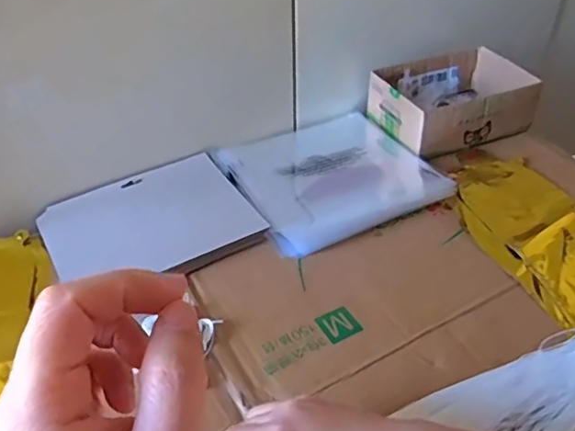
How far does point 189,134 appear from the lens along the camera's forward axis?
0.745 meters

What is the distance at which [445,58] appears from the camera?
2.637 feet

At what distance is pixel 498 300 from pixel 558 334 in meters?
0.062

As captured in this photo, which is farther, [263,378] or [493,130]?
[493,130]

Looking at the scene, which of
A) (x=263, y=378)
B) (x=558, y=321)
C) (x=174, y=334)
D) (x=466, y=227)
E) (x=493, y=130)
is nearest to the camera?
(x=174, y=334)

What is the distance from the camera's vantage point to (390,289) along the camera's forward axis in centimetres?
55.1

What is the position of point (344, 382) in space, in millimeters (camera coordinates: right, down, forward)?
(49, 143, 474)

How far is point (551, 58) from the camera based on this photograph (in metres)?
1.381

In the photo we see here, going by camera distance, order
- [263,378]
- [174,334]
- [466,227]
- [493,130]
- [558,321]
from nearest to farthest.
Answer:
[174,334]
[263,378]
[558,321]
[466,227]
[493,130]

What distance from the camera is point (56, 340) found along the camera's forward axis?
0.528 feet

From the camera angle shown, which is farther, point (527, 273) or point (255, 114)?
point (255, 114)

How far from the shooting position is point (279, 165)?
2.251ft

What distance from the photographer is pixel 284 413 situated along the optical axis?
0.344m

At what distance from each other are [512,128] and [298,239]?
349 mm

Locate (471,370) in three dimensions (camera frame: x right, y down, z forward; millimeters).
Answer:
(162, 136, 486)

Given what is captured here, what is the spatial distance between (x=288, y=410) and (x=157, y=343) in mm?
196

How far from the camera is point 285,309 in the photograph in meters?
0.531

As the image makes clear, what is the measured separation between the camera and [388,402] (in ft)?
1.517

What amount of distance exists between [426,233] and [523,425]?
230 millimetres

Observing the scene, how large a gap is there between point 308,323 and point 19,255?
0.325m

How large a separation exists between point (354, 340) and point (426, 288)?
10.1 centimetres

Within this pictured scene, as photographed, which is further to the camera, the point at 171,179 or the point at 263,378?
the point at 171,179

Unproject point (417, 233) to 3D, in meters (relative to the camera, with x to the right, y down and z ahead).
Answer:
(0.143, 0.020, 0.611)
